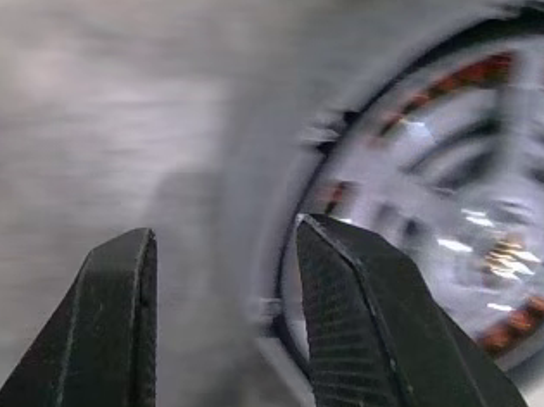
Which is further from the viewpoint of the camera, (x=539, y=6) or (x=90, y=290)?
(x=539, y=6)

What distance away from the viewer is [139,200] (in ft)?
0.418

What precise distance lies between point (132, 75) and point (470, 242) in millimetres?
67

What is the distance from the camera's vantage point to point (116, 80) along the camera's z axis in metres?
0.116

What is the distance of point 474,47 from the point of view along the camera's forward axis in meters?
0.109

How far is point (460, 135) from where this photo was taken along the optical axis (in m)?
0.120

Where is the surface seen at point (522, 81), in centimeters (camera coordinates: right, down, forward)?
(4.0, -2.0, 11.8)

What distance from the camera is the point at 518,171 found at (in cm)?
12.5

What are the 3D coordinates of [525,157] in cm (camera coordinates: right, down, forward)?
(4.3, -0.8, 12.5)

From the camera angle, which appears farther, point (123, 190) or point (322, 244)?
point (123, 190)

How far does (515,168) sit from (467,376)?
64mm

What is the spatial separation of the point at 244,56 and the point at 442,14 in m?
0.034

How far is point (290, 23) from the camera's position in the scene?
4.90 inches

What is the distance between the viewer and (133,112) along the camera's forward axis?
12.0cm

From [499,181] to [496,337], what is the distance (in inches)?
1.44

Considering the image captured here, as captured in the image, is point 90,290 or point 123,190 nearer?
point 90,290

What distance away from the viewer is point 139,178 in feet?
0.412

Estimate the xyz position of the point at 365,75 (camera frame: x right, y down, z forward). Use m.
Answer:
(0.014, -0.020, 0.106)

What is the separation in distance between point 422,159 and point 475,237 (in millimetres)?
20

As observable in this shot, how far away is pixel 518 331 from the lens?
5.78 inches

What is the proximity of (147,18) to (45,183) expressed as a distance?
35 mm
